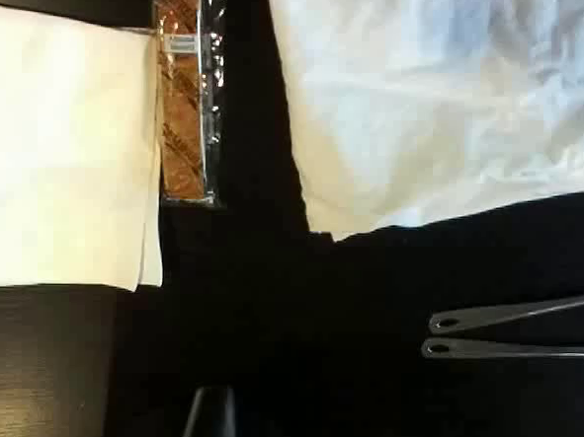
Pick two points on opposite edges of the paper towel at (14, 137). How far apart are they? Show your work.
Real size ≈ 17.5 cm
Edge pixels: (14, 9), (14, 284)
Size in the image = 284 − 9 = 275 px
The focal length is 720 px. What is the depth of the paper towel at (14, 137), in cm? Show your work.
Distance from the camera = focal length × real size ÷ size in the image = 720 × 17.5 ÷ 275 = 45.8 cm
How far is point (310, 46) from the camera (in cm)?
44.0
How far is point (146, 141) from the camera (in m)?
0.467
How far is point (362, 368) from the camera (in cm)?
58.3
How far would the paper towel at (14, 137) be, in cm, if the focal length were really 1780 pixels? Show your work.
Distance from the camera = focal length × real size ÷ size in the image = 1780 × 17.5 ÷ 275 = 113.3 cm
